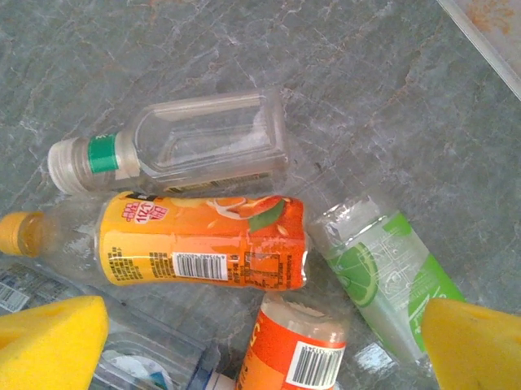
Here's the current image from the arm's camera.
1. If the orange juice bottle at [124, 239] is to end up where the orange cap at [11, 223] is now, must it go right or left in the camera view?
left
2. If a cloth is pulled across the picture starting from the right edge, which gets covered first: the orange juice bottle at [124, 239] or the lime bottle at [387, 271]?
the lime bottle
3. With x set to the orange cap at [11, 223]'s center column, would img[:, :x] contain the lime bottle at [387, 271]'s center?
no
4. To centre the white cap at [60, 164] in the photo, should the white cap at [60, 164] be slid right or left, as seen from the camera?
right
